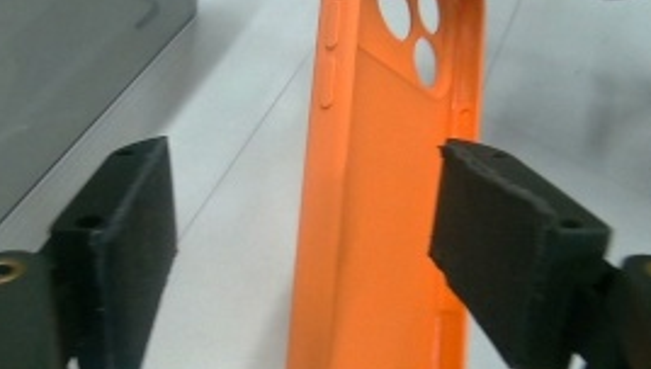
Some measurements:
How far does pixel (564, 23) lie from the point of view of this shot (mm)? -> 354 millimeters
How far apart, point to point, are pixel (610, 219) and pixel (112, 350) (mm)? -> 265 millimeters
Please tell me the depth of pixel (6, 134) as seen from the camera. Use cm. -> 21.5 centimeters
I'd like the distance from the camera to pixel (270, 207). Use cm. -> 23.1 centimeters
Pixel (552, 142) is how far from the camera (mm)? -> 296 millimeters
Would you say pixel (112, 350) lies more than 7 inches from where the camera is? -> no
